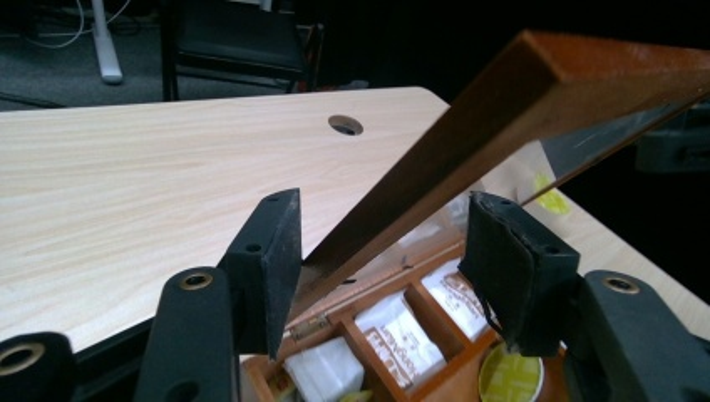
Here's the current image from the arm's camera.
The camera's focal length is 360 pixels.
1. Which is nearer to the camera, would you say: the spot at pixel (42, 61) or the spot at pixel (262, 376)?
spot at pixel (262, 376)
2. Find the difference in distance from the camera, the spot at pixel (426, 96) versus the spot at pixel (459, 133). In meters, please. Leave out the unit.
0.600
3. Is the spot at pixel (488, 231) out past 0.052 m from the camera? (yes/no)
yes
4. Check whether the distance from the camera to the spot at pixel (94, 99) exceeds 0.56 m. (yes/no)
yes
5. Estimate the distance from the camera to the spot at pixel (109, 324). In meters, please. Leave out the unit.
0.229
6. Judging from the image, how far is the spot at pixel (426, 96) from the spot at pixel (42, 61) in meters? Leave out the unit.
1.562
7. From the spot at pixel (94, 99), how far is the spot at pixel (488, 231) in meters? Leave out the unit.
1.634
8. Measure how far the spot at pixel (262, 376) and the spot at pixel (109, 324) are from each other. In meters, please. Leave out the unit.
0.115
